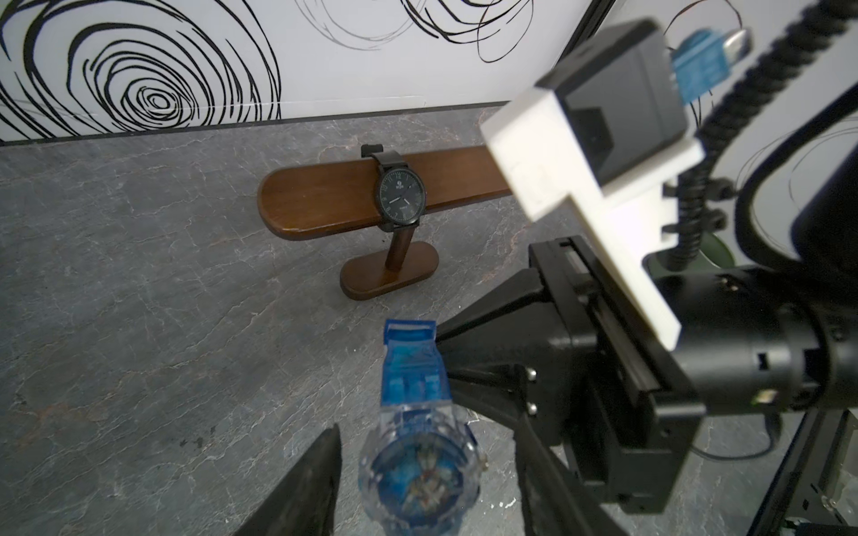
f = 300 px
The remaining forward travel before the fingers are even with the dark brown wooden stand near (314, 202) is 142 millimeters.
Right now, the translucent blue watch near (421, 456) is 9 millimeters from the gripper tips.
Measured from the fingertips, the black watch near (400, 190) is 170 millimeters away.
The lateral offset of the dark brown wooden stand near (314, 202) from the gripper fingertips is 77 millimeters to the left.
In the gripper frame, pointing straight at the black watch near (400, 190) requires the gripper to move up.
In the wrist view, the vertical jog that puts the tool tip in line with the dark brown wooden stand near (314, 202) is 34 millimeters up.
